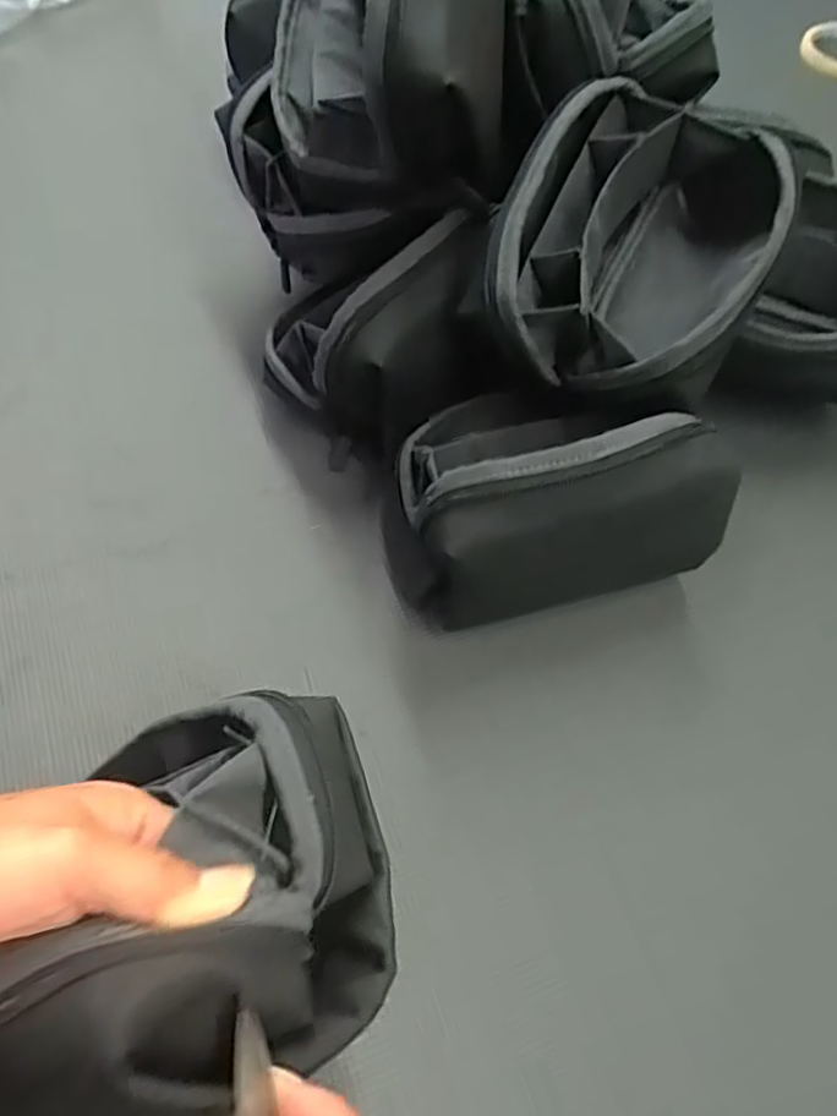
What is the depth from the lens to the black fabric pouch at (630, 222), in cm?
40.5
